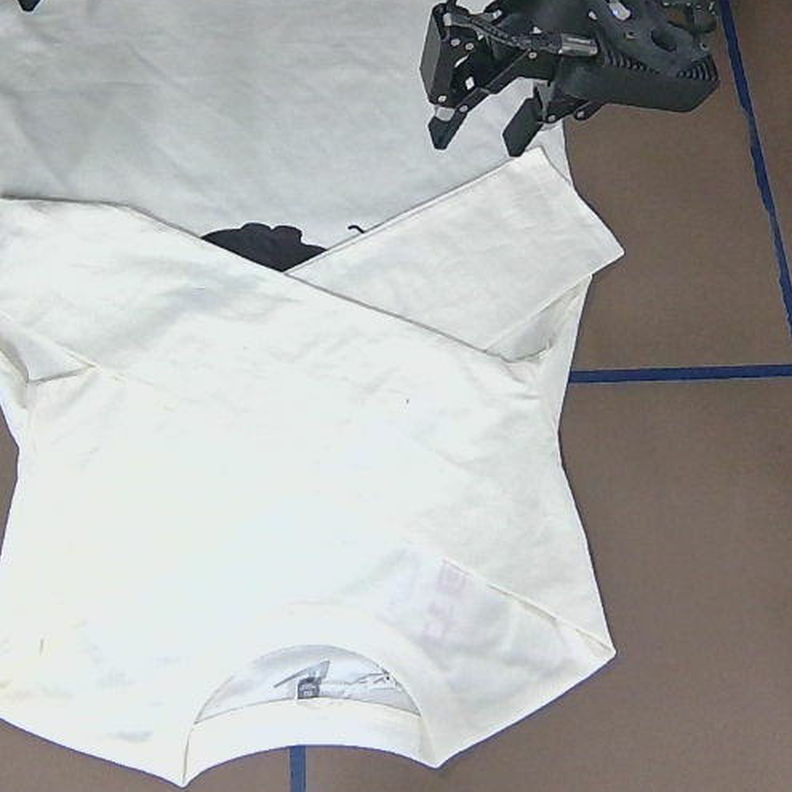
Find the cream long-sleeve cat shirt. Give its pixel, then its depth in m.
(276, 421), 0.816 m
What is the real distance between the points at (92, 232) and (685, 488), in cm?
49.2
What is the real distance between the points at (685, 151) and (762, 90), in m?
0.101
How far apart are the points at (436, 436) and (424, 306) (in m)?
0.104
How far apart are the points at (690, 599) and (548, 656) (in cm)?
11.2
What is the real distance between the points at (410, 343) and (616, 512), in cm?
19.5
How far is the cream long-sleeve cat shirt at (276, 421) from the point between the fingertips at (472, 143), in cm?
25.6
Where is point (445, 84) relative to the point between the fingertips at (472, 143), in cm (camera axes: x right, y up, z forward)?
-2.3, 2.9, -7.1
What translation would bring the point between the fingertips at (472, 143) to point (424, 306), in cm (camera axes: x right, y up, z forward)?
-2.4, -11.5, 13.8
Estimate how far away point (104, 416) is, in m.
0.807
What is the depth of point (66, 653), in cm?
74.5
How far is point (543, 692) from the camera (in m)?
0.749
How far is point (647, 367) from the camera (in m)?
0.852
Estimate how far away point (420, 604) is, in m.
0.771
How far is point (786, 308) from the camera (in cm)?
88.4
